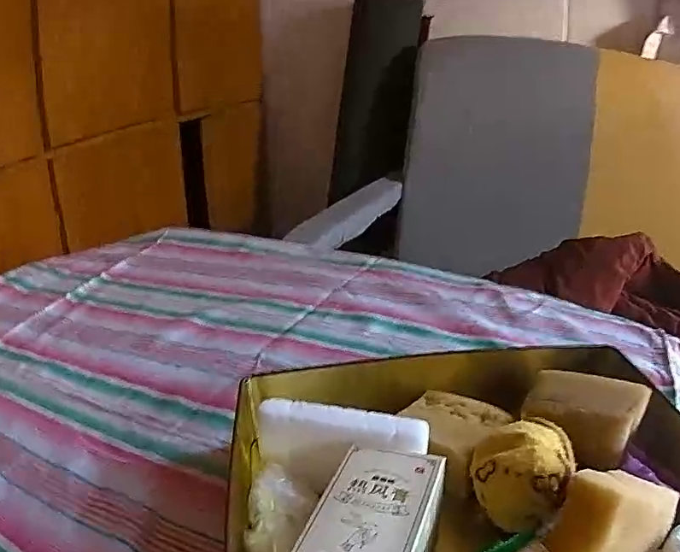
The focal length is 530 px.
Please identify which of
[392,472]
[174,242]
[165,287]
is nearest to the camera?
[392,472]

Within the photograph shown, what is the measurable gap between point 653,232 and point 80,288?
977mm

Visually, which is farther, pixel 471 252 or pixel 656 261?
pixel 471 252

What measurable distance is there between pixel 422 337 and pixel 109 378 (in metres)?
0.281

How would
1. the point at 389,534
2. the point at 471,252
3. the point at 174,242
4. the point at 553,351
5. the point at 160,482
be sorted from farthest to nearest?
the point at 471,252
the point at 174,242
the point at 553,351
the point at 160,482
the point at 389,534

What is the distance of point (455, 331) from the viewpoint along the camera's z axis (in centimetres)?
47.5

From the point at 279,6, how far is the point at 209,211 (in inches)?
25.20

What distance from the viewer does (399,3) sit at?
1.134 meters

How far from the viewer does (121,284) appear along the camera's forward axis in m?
0.622

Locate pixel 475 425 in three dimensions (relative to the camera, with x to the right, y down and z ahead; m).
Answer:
(0.081, 0.088, 0.298)

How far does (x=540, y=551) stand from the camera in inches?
7.70

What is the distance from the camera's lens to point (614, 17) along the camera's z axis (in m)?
1.045

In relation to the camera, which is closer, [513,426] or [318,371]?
[513,426]

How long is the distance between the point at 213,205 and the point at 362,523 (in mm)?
1158

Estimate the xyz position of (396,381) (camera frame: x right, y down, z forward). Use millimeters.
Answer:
(38, 70, 345)

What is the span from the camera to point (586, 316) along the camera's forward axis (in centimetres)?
50.9

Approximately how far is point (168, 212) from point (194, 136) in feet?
0.633

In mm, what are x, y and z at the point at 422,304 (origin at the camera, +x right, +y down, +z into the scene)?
(82, 28, 526)

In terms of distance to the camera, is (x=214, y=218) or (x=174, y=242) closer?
(x=174, y=242)

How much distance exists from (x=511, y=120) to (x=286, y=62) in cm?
69.7

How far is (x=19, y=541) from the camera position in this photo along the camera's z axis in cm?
25.5

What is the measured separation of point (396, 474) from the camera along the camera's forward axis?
0.238 m

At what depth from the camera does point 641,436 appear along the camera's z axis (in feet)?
0.976
